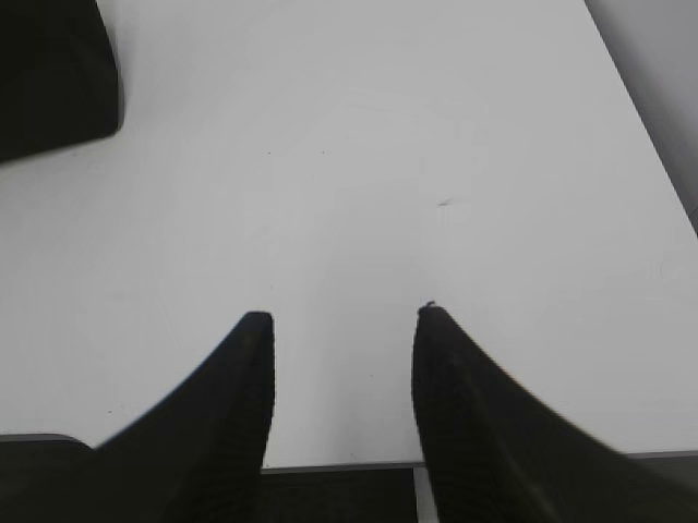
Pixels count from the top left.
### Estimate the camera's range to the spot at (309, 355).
32.4 centimetres

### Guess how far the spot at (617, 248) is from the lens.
36.6 centimetres

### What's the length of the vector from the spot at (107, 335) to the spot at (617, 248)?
33.7 centimetres

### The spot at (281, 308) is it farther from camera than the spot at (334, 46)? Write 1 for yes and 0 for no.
0

